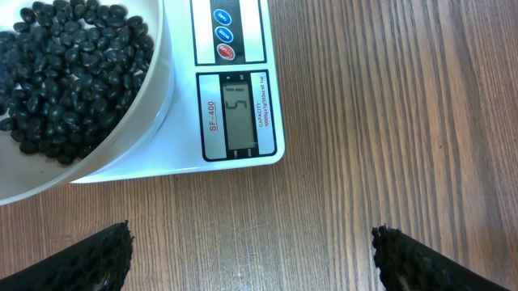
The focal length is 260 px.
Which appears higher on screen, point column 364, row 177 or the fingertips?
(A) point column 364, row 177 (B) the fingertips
(A) point column 364, row 177
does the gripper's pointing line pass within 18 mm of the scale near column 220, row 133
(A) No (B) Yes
(A) No
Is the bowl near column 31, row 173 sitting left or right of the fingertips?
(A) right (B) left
(B) left
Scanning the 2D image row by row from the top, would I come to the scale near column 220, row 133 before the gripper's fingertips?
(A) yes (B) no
(A) yes
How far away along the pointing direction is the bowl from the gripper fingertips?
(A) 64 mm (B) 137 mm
(A) 64 mm
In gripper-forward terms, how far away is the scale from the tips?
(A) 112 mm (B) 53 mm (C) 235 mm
(A) 112 mm
